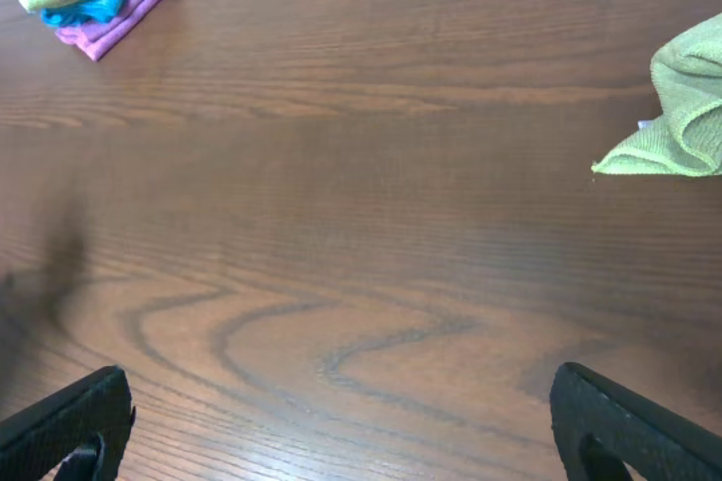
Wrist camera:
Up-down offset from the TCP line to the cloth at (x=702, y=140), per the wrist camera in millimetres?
Move 15 millimetres up.

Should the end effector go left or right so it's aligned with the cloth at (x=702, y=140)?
Confirmed: right.

